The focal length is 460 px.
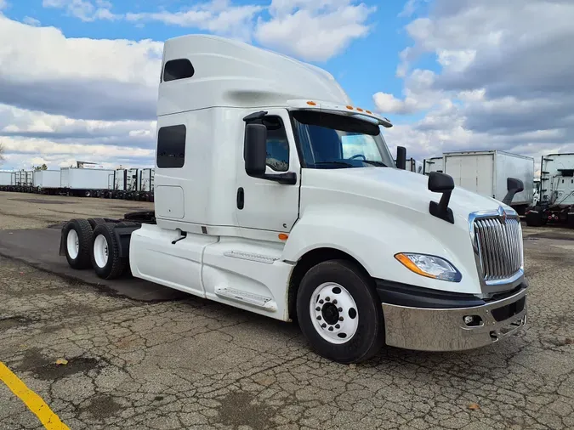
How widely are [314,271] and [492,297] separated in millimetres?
1608

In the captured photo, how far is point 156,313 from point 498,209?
4.24m

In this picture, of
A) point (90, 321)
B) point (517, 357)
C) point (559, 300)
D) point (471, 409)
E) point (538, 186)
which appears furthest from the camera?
point (538, 186)

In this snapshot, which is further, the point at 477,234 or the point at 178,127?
the point at 178,127

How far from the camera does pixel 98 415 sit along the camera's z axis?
3.37m

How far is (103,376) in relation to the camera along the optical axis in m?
4.03

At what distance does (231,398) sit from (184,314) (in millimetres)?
2434

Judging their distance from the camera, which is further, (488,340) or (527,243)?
(527,243)

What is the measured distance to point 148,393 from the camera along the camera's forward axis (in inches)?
147

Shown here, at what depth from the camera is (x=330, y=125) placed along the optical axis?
17.3 feet

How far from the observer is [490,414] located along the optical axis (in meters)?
3.51

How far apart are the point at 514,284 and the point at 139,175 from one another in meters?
45.5

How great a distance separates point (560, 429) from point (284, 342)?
259cm

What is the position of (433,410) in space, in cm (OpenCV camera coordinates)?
(112, 150, 357)

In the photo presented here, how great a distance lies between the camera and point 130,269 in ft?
24.9

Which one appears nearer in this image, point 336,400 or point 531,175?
point 336,400

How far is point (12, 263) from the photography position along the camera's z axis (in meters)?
9.27

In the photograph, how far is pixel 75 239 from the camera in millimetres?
8641

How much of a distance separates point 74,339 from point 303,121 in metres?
3.37

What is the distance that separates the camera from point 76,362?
430 centimetres

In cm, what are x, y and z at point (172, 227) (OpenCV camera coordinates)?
(-161, 17, 653)

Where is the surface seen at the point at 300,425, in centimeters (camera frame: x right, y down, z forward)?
(10, 149, 330)

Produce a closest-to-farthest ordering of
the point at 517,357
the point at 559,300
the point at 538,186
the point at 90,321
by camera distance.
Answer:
the point at 517,357 < the point at 90,321 < the point at 559,300 < the point at 538,186
